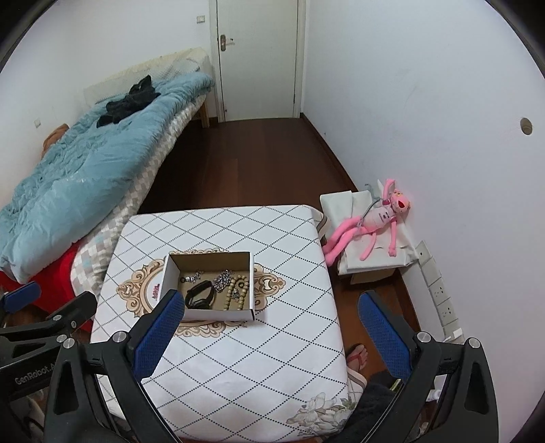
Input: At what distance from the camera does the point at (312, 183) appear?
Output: Around 136.0 centimeters
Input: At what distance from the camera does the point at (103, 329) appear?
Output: Around 33.2 centimeters
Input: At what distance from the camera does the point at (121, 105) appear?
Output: Around 103.1 centimeters
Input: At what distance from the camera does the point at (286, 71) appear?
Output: Around 168.2 centimeters
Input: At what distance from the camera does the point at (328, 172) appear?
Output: Around 144.8 centimeters
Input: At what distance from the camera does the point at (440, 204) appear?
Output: Around 54.5 centimeters
